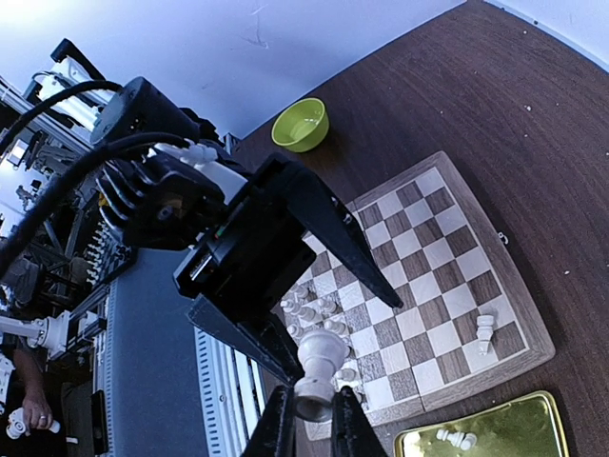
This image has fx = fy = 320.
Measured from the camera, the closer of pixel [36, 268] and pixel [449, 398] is pixel [449, 398].
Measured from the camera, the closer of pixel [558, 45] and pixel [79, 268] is pixel [558, 45].
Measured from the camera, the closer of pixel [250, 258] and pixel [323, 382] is pixel [323, 382].
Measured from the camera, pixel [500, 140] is 38.9 cm away.
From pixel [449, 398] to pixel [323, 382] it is 25.8 cm.
